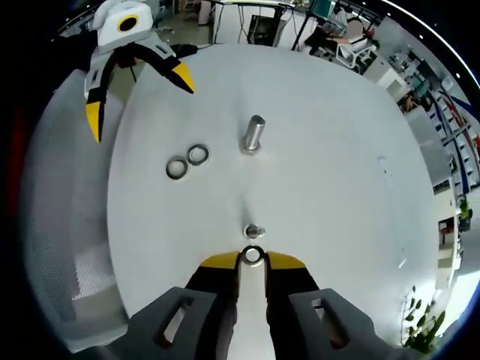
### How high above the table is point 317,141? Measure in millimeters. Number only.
0

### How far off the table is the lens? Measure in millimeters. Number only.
212

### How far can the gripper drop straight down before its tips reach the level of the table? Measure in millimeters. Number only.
76

